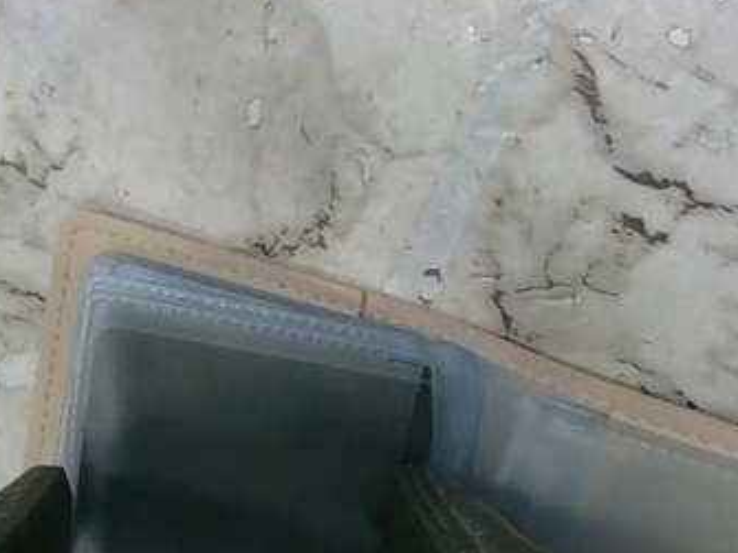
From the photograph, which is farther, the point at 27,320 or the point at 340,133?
the point at 27,320

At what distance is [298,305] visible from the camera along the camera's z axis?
0.156 m

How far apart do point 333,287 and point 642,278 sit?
4.8 centimetres

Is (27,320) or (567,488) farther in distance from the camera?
(27,320)

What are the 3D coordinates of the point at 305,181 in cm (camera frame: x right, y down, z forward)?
(-1.1, -1.5, 15.7)

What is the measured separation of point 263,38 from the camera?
0.514 ft

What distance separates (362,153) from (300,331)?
0.097 ft

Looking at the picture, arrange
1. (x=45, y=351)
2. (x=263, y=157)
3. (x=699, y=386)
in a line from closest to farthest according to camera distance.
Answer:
(x=699, y=386)
(x=263, y=157)
(x=45, y=351)

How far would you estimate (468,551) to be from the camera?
0.105 m

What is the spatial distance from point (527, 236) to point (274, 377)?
4.3cm

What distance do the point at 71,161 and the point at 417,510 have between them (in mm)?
92

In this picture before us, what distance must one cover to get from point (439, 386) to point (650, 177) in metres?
0.042

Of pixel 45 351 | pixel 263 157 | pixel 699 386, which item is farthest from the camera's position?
pixel 45 351

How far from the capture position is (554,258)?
143 mm

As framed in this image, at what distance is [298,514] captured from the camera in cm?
15.0

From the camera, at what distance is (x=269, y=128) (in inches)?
6.21

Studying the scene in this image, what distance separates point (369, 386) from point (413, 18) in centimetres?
5.5

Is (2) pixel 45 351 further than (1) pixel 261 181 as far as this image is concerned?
Yes

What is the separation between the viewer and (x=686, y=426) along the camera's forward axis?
0.453ft

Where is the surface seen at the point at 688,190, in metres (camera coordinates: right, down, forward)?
(0.043, -0.011, 0.135)

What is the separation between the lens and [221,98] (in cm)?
16.1

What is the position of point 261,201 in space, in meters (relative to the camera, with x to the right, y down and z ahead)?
(-0.018, -0.012, 0.160)

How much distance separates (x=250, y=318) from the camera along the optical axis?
0.486 feet
